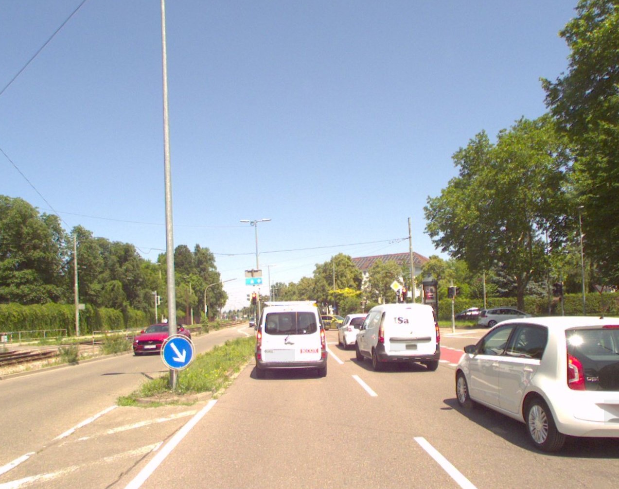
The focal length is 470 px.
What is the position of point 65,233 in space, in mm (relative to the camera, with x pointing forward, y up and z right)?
(48890, 1084, -25475)

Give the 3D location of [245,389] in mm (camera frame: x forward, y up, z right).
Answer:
(9331, -2939, -1339)

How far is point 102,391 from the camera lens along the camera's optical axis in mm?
9664

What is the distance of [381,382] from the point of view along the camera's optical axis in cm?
1007

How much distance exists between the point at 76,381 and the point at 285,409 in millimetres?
7351

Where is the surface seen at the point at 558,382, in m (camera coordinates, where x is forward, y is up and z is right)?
(4.96, -1.46, 2.64)

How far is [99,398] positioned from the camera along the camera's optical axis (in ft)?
28.9

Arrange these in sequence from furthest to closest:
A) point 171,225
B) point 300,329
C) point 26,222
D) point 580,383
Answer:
point 26,222 → point 300,329 → point 171,225 → point 580,383

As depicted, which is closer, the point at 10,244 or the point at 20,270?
the point at 10,244

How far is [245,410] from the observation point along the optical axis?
7246mm

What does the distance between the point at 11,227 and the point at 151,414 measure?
47.5 metres

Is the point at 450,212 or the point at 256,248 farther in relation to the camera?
the point at 450,212

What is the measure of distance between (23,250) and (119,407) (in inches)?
1887

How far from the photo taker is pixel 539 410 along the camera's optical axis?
205 inches

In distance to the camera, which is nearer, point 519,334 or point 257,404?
point 519,334

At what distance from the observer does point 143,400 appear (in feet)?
26.4

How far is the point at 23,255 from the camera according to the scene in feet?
154

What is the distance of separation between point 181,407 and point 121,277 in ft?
220

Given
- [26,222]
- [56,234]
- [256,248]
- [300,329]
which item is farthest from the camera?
[56,234]

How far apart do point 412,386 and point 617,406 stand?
16.8 ft

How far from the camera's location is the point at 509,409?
581 centimetres

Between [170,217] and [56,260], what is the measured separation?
1751 inches

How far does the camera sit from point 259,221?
118ft
